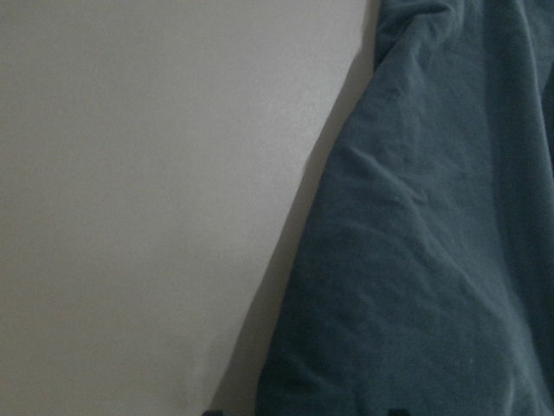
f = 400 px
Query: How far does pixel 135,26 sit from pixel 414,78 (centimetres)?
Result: ~17.0 centimetres
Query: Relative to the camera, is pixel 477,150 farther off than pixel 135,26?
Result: yes
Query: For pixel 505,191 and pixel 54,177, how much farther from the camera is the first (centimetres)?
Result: About 12.7 centimetres.
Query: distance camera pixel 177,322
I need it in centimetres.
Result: Its depth is about 16.8 centimetres.
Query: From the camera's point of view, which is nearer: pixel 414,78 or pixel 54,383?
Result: That's pixel 54,383.
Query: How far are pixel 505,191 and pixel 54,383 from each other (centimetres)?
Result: Best guess: 28.8 centimetres.
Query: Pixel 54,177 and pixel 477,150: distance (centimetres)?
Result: 26.0 centimetres
